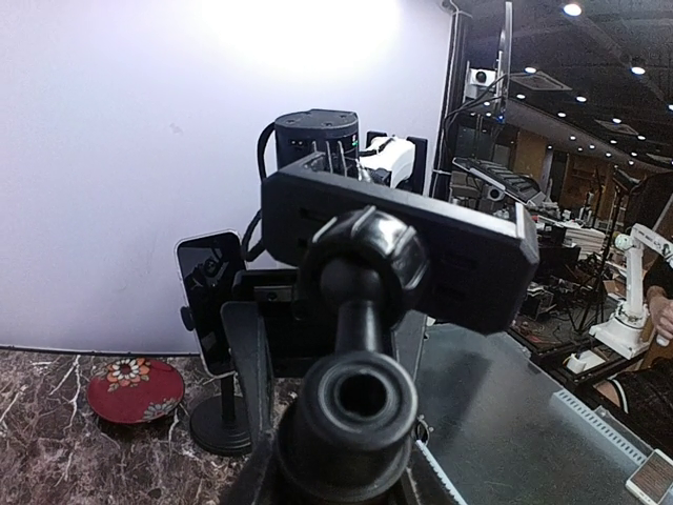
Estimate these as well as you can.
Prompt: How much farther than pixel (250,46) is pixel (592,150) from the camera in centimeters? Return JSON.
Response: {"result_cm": 387.0}

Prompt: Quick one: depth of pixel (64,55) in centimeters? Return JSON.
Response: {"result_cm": 43.1}

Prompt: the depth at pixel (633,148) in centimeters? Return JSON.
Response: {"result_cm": 425.3}

